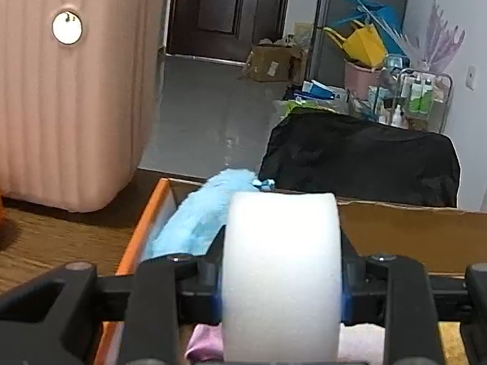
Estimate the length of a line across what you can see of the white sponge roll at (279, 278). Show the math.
Real size ~ 2.8 cm
Edges: (221, 278), (341, 278)
Apparent size = 341 - 221 = 120 px
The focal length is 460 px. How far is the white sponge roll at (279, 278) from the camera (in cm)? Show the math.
Distance from the camera = focal length * real size / apparent size = 460 * 2.8 / 120 = 10.7 cm
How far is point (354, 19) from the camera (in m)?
2.69
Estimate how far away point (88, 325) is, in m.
0.08
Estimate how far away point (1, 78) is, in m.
0.34
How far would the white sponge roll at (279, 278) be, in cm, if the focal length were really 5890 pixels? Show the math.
Distance from the camera = focal length * real size / apparent size = 5890 * 2.8 / 120 = 137.4 cm
